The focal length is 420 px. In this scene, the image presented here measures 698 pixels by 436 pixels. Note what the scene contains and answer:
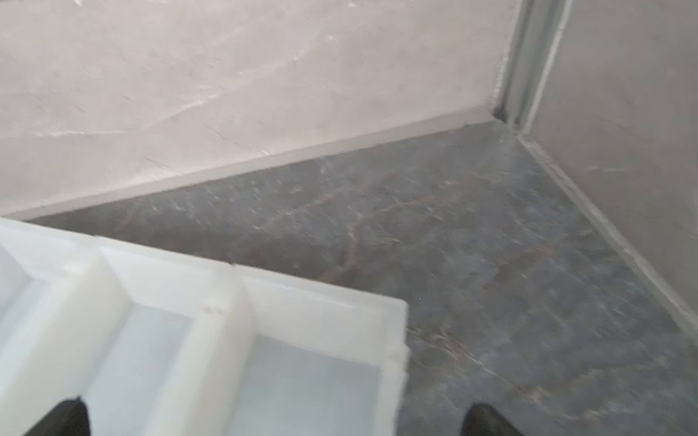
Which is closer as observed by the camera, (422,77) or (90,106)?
(90,106)

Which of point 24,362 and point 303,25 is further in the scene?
point 303,25

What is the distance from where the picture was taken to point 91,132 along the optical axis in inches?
16.31

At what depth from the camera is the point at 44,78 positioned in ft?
1.189

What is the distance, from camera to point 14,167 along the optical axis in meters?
0.416

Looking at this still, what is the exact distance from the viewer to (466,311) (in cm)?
36.8

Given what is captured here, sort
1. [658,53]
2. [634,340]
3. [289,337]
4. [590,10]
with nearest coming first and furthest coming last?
[289,337]
[634,340]
[658,53]
[590,10]

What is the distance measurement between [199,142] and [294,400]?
28.5cm

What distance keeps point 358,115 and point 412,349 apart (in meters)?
0.264

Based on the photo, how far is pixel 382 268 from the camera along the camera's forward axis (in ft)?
1.279

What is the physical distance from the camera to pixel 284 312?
30.5 cm

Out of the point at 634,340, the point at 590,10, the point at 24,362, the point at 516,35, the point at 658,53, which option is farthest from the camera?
the point at 516,35

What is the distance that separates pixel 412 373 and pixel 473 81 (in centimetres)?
33.1

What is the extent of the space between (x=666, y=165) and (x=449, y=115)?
0.209m

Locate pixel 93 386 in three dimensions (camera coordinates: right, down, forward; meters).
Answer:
(-0.198, 0.122, 0.308)

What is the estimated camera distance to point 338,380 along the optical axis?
328mm

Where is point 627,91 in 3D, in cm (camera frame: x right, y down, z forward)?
(24.6, -10.9, 42.4)

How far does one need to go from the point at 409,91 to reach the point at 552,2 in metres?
0.157

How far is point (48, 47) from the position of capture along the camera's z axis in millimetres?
345

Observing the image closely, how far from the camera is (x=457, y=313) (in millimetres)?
366

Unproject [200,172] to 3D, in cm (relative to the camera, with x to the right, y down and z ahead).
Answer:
(-18.3, -5.2, 48.8)

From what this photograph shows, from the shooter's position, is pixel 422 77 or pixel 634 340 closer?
pixel 634 340

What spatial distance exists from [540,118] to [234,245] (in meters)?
0.384
